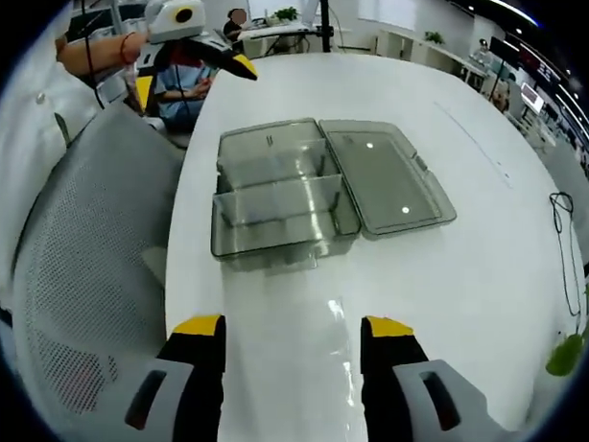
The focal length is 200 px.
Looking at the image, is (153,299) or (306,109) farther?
(306,109)

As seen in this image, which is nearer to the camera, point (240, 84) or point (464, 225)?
point (464, 225)

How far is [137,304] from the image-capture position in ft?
0.485

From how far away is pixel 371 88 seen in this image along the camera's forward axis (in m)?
0.377

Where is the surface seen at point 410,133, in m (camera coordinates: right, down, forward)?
(0.194, -0.148, 0.279)

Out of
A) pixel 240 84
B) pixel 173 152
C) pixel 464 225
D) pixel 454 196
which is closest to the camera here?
pixel 464 225

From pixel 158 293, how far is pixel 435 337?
0.287m

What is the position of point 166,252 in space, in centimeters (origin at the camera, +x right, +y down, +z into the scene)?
(-15.7, 3.8, 21.2)

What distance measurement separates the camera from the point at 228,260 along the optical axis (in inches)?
5.51

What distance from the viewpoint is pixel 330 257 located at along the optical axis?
0.596ft

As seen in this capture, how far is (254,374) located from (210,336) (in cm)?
9.6

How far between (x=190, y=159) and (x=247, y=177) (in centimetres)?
12.6

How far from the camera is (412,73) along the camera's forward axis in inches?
19.57

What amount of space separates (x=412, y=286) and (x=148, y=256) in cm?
28.2

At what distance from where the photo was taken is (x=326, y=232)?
193 millimetres

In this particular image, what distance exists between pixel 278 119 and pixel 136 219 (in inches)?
10.21

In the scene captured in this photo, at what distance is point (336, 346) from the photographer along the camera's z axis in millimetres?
140

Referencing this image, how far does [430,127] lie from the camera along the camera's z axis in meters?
0.295

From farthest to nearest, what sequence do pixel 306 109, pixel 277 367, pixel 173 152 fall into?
pixel 306 109
pixel 173 152
pixel 277 367

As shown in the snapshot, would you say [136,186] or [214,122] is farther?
[214,122]

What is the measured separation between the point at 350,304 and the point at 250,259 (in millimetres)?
92

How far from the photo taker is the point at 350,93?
357 millimetres

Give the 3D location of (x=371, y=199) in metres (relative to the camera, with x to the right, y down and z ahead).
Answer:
(0.073, -0.020, 0.183)
